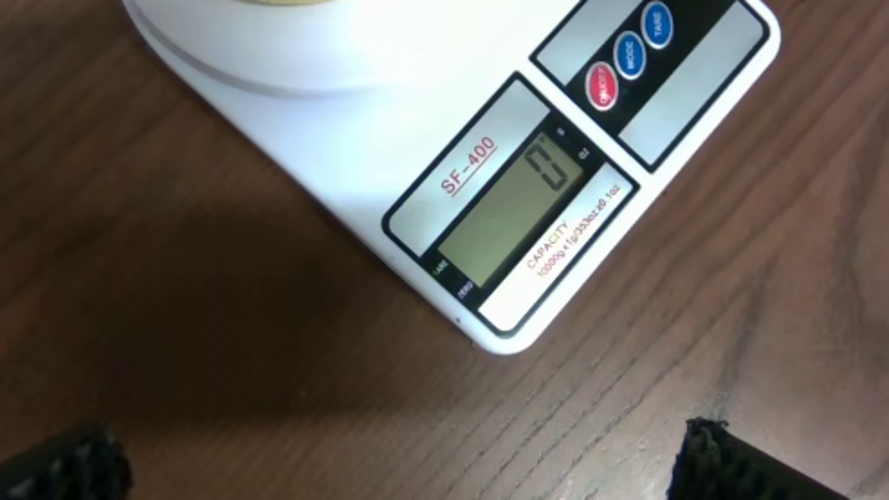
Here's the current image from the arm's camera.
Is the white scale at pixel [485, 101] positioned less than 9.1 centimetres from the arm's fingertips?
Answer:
No
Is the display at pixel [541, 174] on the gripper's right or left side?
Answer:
Confirmed: right.
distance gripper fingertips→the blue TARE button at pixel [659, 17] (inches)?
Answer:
I'd put it at 6.8 inches.
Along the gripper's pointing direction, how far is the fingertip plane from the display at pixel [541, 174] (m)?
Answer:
About 0.109 metres, forward only.
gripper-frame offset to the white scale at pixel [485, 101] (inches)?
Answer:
Move 1.0 inches to the right, 1.3 inches up and 4.7 inches forward.
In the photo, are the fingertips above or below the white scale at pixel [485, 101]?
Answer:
In the photo, the fingertips are below the white scale at pixel [485, 101].
